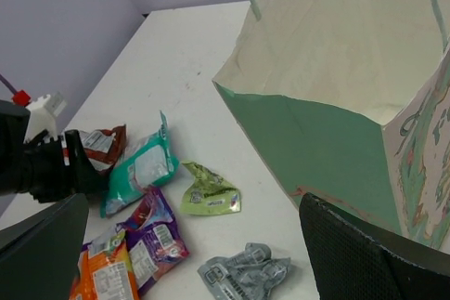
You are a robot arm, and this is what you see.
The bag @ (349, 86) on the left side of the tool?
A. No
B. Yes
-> A
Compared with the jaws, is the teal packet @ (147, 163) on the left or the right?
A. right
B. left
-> B
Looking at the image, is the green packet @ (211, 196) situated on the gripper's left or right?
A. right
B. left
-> A
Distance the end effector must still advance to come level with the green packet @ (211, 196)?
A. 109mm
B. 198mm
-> B
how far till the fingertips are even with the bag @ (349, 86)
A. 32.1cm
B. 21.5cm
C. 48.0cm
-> B
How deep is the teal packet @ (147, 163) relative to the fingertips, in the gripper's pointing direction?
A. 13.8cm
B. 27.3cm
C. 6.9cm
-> B
